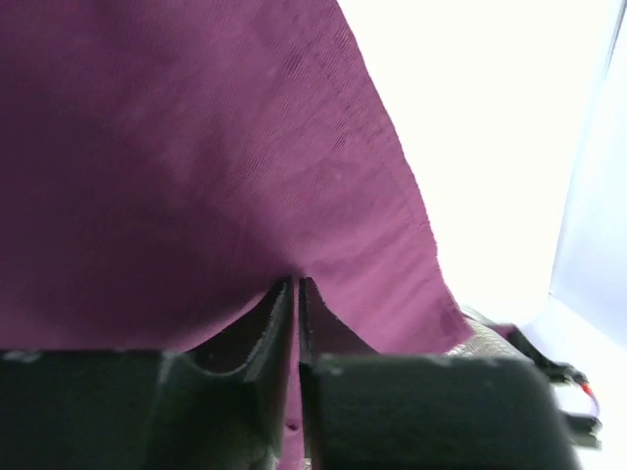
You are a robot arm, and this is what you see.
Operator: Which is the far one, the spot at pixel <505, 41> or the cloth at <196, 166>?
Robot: That would be the spot at pixel <505, 41>.
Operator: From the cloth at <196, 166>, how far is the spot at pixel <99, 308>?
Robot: Straight line: 5.0 cm.
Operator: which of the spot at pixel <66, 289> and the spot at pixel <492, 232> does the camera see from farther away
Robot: Looks like the spot at pixel <492, 232>.
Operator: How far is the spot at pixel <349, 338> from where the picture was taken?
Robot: Estimated at 8.6 cm.
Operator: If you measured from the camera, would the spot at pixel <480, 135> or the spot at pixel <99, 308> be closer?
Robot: The spot at pixel <99, 308> is closest.
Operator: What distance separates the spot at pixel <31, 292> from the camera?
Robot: The spot at pixel <31, 292> sits about 9.3 cm away.
